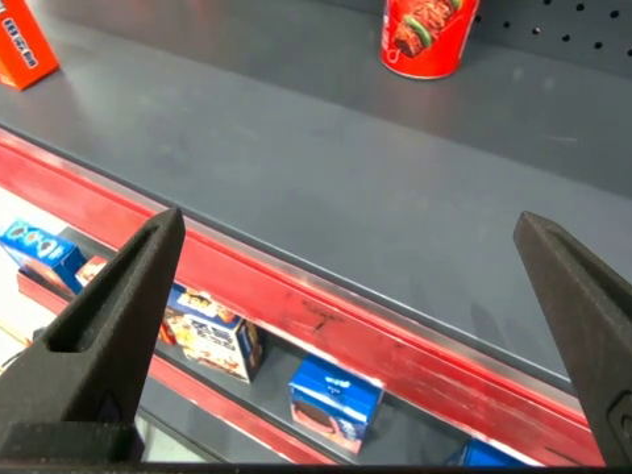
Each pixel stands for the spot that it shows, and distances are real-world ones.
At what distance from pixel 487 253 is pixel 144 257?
230 mm

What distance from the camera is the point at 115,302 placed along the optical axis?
0.091 m

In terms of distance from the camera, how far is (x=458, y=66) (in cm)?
40.0

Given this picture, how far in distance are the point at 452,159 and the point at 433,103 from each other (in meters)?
0.069

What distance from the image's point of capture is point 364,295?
254mm

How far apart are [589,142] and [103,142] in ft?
1.262

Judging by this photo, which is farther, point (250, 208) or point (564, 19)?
point (564, 19)

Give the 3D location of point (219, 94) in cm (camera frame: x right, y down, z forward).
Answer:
(-8.2, -12.1, 36.2)

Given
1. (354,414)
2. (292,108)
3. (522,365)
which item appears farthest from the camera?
(354,414)

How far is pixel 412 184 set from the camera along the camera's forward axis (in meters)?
0.307

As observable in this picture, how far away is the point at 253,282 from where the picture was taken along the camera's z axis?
0.952 ft

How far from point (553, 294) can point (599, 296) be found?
0.015m

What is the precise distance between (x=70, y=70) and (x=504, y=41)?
40.6 centimetres

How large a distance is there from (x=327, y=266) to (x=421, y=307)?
61mm

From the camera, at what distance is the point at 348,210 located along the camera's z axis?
0.951 feet

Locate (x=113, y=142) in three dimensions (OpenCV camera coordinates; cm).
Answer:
(-15.2, -7.1, 32.3)

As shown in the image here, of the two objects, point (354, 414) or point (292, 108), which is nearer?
point (292, 108)

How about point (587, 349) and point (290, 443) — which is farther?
point (290, 443)

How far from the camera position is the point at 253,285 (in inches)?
11.50

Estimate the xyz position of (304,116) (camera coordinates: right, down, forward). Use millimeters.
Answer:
(-9, -97, 347)

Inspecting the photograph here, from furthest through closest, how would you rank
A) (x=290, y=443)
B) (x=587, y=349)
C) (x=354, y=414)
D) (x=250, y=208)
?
(x=290, y=443) > (x=354, y=414) > (x=250, y=208) > (x=587, y=349)

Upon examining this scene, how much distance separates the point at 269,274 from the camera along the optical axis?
0.918ft

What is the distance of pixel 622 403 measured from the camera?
8.1cm
